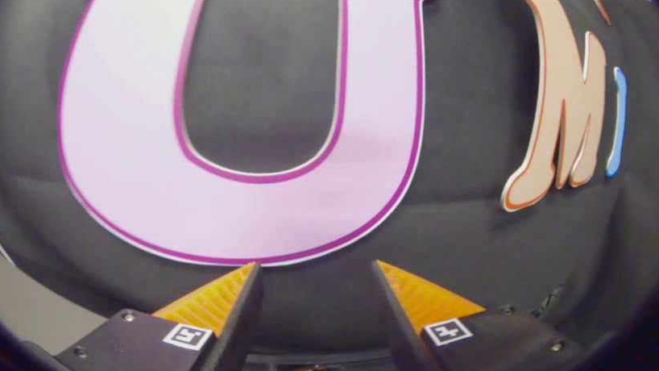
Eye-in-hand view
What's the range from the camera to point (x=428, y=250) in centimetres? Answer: 21.5 cm.
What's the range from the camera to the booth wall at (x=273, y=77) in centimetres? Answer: 14.6 cm.
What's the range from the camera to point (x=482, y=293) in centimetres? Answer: 27.1 cm.
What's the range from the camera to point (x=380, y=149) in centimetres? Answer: 17.4 cm.
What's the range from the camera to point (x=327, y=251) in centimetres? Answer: 18.8 cm.
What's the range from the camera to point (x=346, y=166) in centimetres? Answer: 17.2 cm.
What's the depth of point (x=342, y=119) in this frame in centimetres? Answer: 16.3 cm.
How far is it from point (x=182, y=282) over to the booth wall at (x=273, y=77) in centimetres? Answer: 18.3 cm.
